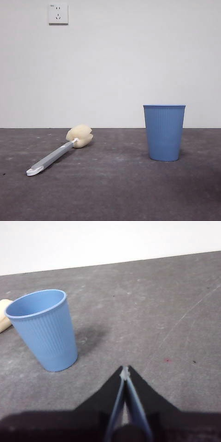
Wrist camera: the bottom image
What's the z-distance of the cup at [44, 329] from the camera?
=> About 10.5 inches.
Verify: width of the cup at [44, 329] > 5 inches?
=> No.
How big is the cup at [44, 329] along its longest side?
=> About 4.8 inches.
